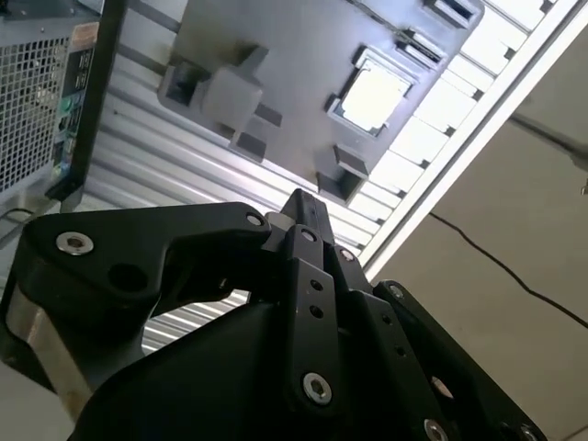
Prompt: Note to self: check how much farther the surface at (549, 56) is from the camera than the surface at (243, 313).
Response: About 23.7 cm further away.

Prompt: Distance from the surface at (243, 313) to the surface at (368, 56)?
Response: It comes to 28.6 cm.

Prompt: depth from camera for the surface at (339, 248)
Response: About 12.6 cm.

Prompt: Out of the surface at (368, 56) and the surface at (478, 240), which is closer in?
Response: Going with the surface at (368, 56).

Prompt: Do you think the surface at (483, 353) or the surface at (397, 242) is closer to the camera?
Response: The surface at (397, 242) sits closer.

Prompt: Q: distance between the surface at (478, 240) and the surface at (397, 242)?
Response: Roughly 114.2 cm in a straight line.

